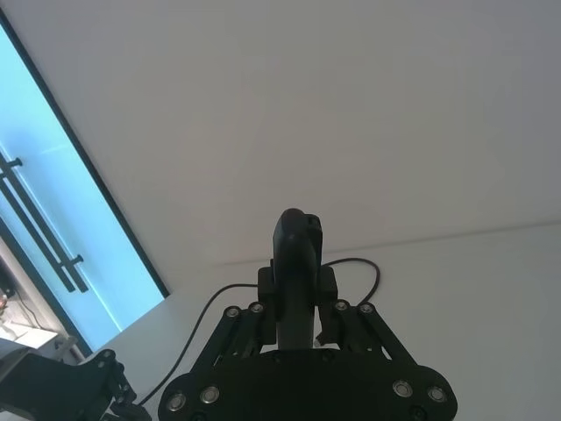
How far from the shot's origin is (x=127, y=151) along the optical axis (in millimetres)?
997

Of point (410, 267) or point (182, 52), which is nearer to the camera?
point (410, 267)

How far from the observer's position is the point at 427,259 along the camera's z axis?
1.761 feet

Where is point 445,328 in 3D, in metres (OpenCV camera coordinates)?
(0.190, 0.137, 0.398)

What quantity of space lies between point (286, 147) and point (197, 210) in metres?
0.368

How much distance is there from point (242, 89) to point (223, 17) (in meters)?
0.133

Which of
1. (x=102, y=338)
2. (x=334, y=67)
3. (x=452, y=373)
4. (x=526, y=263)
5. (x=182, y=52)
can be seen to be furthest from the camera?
(x=102, y=338)

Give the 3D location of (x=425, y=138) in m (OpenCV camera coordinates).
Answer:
(0.232, -0.117, 0.555)

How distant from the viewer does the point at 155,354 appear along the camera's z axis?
56.7cm

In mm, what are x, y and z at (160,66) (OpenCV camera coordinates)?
(-279, -331, 786)

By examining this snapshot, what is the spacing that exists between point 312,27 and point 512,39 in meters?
0.293

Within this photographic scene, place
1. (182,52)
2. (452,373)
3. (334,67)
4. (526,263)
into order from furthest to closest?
(182,52) → (334,67) → (526,263) → (452,373)

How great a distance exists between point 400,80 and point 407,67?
0.020 metres

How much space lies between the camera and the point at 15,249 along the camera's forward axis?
2007mm

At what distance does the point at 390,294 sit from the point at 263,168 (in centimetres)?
38.9

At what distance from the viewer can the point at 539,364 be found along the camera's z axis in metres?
0.312

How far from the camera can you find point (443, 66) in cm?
50.0

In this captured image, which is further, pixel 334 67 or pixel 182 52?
pixel 182 52

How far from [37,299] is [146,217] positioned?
5.210ft

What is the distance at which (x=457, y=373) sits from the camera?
13.34 inches

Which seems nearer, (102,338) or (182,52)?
(182,52)

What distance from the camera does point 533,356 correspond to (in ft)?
1.053

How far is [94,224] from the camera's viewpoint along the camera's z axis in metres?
1.398
